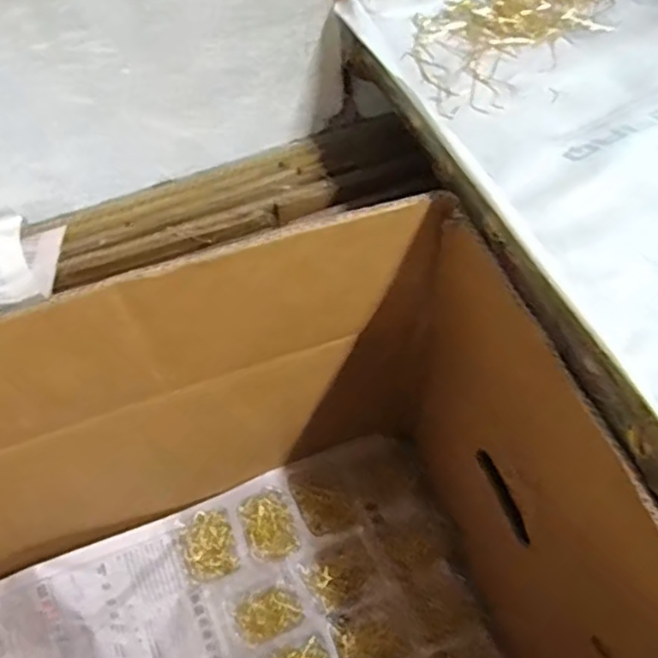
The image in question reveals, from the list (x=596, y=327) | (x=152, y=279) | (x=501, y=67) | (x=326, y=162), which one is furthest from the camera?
(x=326, y=162)

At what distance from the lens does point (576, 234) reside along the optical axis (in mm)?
377

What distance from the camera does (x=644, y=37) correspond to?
459 mm

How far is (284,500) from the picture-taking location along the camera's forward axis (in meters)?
0.725

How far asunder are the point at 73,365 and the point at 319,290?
0.182m

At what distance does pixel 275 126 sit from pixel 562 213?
0.853 ft

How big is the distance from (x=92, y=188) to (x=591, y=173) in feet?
1.218

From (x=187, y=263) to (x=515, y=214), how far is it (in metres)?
0.205

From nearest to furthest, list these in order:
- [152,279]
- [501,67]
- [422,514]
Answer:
[152,279] < [501,67] < [422,514]

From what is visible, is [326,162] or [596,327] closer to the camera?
[596,327]

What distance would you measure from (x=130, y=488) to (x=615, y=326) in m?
0.479

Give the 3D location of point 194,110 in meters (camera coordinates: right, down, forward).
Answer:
(-0.103, -0.167, 0.493)

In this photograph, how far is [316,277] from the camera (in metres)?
0.459

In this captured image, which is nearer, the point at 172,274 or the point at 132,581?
the point at 172,274

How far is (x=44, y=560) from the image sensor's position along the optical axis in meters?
0.678

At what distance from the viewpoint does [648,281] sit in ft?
1.171

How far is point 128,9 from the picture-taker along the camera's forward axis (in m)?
0.417

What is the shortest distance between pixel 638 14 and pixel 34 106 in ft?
1.446

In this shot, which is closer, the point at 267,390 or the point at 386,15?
the point at 386,15

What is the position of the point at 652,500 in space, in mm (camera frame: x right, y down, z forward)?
(165, 87, 321)

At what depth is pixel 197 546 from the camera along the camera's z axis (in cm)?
70.5

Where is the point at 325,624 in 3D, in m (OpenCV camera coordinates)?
(-0.004, 0.308, 0.659)

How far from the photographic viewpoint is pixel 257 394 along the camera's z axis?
58.1 cm
